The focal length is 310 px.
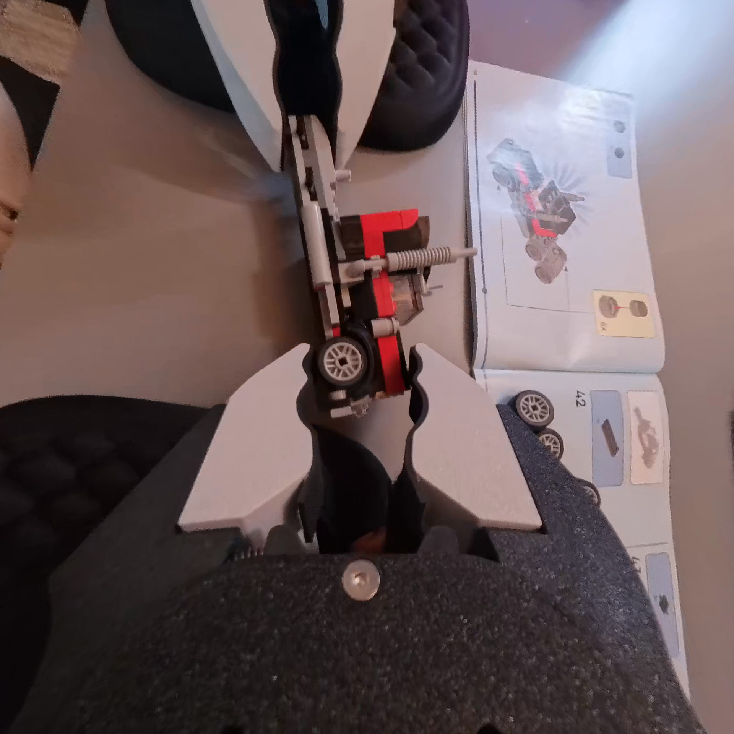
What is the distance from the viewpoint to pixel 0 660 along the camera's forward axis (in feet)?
0.342

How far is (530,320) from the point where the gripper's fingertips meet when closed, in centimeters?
10.5

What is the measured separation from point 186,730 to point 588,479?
0.205 meters

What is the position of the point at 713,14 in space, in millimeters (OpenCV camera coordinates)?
(276, -281, 245)

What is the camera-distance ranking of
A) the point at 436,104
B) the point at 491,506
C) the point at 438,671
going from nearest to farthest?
the point at 438,671, the point at 491,506, the point at 436,104

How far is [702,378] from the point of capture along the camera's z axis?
0.660ft

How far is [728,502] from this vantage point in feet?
0.636

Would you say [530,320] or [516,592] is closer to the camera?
[516,592]

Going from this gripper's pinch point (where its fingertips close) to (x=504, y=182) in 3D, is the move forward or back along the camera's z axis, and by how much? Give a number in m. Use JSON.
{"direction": "forward", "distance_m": 0.045}

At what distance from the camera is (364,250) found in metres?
0.123

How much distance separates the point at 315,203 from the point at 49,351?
13.2 cm

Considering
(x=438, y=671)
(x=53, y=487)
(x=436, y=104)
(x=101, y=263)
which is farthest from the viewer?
(x=436, y=104)

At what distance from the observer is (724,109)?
235 millimetres

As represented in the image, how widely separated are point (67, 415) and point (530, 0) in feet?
1.195

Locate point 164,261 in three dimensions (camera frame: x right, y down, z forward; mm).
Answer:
(-97, -51, 147)

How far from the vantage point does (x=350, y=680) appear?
4.0cm

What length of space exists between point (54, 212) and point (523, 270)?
9.45 inches

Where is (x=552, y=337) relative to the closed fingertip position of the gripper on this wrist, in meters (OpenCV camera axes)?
(0.111, -0.009, 0.037)

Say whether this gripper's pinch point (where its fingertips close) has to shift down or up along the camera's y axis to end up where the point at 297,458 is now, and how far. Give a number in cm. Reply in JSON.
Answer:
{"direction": "down", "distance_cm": 3.1}

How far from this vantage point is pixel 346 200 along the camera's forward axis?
0.169 metres

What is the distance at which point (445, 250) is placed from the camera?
12.5 cm

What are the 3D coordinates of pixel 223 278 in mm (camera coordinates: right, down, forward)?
(-71, -43, 152)

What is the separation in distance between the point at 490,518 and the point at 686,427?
21.9 cm

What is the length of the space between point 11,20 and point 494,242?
1558 mm

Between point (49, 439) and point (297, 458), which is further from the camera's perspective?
point (49, 439)

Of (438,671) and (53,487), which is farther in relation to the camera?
(53,487)

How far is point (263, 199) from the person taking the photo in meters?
0.160
